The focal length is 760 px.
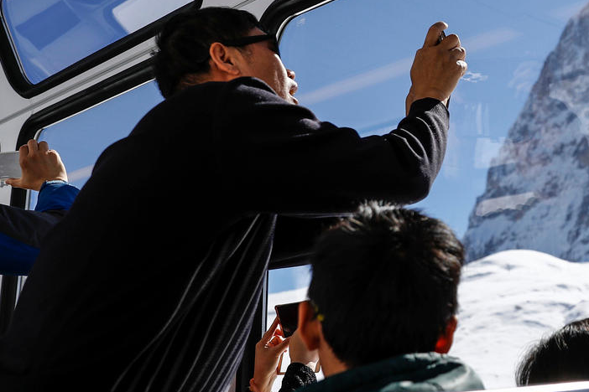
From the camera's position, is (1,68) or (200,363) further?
(1,68)

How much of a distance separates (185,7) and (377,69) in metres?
1.00

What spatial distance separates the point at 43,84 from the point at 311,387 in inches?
136

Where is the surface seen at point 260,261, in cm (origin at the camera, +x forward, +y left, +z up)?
(117, 5, -10)

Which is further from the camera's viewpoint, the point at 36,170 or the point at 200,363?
the point at 36,170

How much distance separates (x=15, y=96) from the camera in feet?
13.8

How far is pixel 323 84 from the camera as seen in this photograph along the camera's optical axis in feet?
8.63

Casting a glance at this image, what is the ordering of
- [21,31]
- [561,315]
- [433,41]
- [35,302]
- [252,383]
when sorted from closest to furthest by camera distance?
[35,302] → [433,41] → [561,315] → [252,383] → [21,31]

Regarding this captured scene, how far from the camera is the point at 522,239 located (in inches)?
78.9

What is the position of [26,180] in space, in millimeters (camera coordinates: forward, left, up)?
(1993, 692, 41)

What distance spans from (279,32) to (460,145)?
855 mm

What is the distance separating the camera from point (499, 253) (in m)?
2.05

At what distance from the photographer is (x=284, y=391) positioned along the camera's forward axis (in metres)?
1.89

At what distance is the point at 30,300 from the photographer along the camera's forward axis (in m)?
1.02

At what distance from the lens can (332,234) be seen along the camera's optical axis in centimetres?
106

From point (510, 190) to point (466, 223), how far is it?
0.17 metres

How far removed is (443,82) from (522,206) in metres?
0.94

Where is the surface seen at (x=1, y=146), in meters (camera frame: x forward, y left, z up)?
(4.32, 1.65, 0.28)

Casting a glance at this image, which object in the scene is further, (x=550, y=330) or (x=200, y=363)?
(x=550, y=330)

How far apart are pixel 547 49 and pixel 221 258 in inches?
52.0

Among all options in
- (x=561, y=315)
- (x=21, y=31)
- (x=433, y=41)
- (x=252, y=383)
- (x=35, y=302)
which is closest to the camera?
(x=35, y=302)

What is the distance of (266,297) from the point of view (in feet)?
8.76

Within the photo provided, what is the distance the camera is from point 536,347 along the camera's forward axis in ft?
5.51
